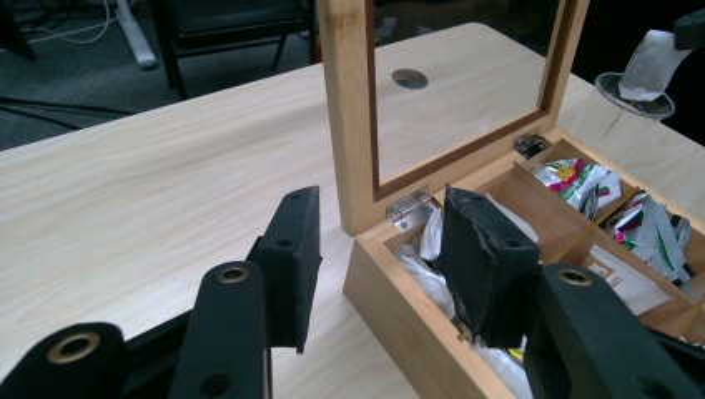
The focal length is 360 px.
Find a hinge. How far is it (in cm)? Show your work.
Pixel: (409, 211)
Opposite edges: (404, 197), (420, 224)
Span in the image = √((420 − 404)² + (224 − 197)²) = 31 px
Physical span ≈ 2.0 cm
Distance from the camera = focal length × physical span ÷ span in the image = 360 × 2.0 ÷ 31 = 23.2 cm
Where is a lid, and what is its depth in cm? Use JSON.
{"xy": [439, 95], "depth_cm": 22.5}
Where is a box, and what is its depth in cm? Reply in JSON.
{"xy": [471, 78], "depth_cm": 23.8}
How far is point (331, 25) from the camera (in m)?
0.155
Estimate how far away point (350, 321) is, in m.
0.261
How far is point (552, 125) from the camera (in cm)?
31.7
